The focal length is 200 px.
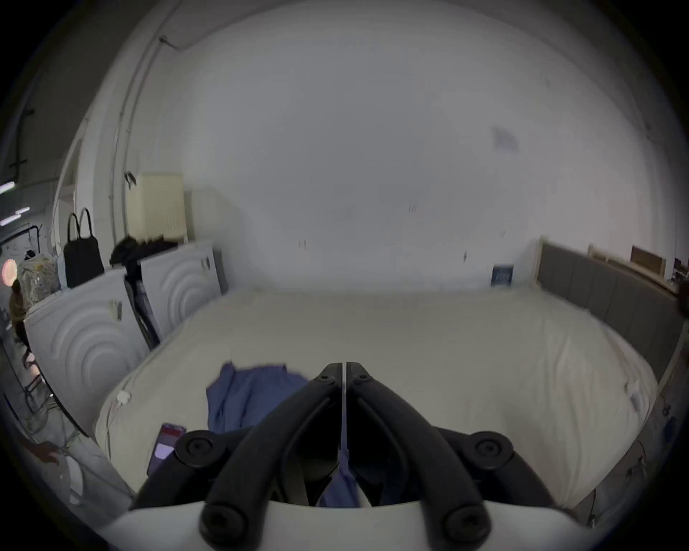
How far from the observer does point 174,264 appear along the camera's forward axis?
0.81 metres

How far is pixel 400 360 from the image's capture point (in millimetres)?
555

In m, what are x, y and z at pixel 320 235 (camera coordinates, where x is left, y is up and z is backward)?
(0.138, 0.238, -1.163)

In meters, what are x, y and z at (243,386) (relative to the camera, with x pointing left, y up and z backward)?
(0.268, -0.292, -0.448)

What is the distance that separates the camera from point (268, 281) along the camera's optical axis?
1.30 metres

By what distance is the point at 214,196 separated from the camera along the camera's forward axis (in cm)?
116.1

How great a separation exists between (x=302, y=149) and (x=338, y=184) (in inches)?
12.42

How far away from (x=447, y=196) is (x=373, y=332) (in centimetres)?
86.9

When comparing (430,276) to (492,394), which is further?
(430,276)

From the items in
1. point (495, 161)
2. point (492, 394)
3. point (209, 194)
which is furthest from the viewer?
point (209, 194)

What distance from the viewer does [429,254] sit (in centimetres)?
112.3

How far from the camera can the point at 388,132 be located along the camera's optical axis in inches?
37.21

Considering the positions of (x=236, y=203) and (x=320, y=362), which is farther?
(x=236, y=203)

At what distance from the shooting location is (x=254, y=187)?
1119 mm

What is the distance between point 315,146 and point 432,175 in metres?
0.68

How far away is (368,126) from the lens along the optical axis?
946 millimetres

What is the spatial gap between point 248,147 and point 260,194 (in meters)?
0.34

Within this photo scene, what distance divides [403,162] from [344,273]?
732 mm

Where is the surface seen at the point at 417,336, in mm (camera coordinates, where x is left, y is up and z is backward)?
(-252, -208, -659)

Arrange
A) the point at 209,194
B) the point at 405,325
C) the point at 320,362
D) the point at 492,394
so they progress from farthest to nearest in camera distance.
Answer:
the point at 209,194, the point at 405,325, the point at 320,362, the point at 492,394

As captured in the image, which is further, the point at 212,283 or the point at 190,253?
the point at 212,283

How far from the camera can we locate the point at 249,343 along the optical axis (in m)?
0.64

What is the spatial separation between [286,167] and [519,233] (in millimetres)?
1530
